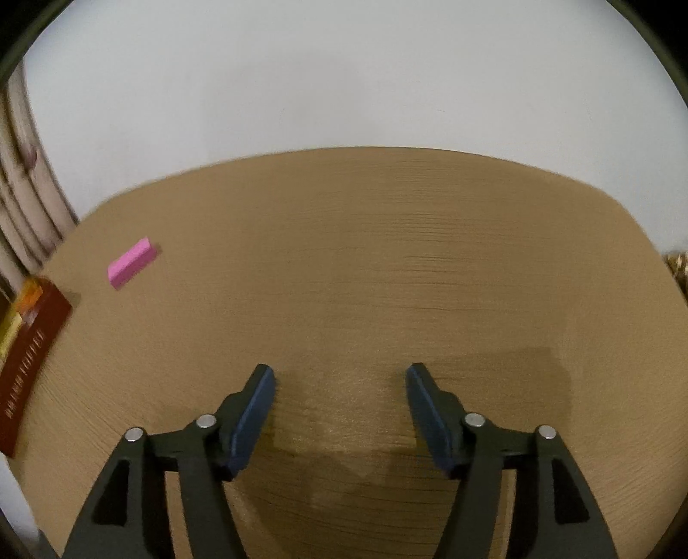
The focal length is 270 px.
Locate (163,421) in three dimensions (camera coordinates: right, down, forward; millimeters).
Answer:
(-112, 79, 127)

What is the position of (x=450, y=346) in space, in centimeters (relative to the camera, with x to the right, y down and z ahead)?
(6.7, 3.0, 14.9)

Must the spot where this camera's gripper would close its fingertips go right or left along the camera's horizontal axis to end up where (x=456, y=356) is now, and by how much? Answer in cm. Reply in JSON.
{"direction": "right", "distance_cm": 6.8}

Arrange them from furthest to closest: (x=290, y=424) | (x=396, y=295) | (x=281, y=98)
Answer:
(x=281, y=98), (x=396, y=295), (x=290, y=424)

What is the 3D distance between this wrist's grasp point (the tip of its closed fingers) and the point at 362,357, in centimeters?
2.4

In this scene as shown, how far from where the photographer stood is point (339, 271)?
0.198m

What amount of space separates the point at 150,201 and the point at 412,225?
454 mm

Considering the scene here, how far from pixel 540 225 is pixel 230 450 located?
12.31 inches

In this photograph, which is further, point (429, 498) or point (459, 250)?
point (459, 250)

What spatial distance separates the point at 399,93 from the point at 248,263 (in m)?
0.297

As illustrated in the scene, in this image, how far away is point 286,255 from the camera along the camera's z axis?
0.708ft

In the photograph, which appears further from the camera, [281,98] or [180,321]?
[281,98]

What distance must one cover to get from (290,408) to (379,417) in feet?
0.156

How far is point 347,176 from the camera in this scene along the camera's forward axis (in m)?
0.304

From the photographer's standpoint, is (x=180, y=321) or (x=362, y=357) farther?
(x=180, y=321)

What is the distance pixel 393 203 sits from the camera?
256 mm

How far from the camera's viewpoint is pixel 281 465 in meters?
0.111

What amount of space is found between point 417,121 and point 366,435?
14.73 inches

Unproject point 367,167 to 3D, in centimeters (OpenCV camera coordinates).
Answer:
(3.5, -17.1, 32.1)

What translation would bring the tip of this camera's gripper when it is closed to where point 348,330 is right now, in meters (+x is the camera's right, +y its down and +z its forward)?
(0.004, -0.015, 0.034)

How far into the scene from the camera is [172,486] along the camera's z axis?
0.318 feet

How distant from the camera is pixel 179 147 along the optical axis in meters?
0.377

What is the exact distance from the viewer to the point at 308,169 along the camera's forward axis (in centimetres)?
33.2

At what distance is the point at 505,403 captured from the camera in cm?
11.9

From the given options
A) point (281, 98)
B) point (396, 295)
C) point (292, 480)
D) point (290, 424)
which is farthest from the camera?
point (281, 98)

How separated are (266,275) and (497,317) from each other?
6.84 inches

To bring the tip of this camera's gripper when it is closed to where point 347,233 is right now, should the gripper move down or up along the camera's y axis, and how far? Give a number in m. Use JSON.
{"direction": "up", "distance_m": 0.091}
